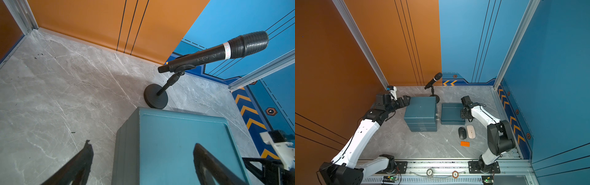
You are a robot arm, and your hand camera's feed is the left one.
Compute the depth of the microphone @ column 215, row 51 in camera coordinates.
24.2 cm.

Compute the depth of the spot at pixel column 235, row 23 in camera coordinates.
42.9 cm.

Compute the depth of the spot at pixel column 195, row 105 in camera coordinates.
53.1 cm.

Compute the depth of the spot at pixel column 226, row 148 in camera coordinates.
18.8 cm.

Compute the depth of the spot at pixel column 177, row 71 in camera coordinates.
28.9 cm.

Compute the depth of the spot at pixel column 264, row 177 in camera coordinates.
29.9 cm.

